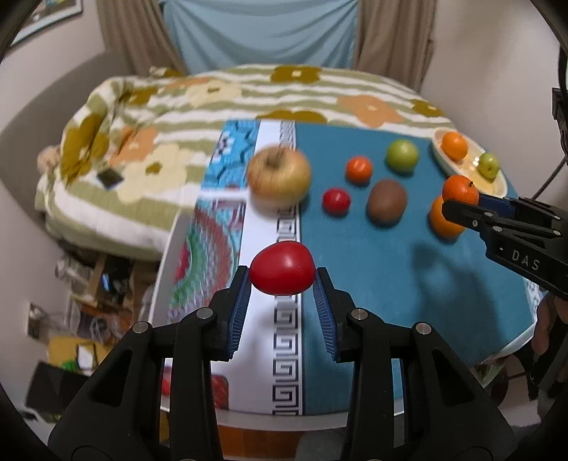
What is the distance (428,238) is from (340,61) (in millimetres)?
1573

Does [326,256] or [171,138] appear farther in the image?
[171,138]

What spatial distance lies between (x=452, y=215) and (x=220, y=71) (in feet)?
4.259

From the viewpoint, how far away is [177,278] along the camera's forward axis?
198 millimetres

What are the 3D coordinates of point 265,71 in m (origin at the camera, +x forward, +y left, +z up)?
(1.003, 0.093, 0.799)

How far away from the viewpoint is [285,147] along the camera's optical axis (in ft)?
0.757

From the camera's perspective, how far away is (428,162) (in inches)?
12.82

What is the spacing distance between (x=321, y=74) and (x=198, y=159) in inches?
32.69

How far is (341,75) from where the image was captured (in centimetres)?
97.5

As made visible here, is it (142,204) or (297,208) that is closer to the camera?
(297,208)

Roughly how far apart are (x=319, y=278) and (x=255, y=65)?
132.5cm

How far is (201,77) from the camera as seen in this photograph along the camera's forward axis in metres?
0.963

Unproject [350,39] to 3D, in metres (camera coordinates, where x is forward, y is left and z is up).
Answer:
(1.104, -0.483, 1.255)

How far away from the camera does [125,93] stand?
774 millimetres

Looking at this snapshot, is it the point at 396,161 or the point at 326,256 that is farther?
the point at 396,161

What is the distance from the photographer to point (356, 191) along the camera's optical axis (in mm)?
279

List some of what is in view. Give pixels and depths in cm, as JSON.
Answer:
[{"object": "red tomato-like fruit", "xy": [282, 268], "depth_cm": 10.6}]

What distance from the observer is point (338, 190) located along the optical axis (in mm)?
244
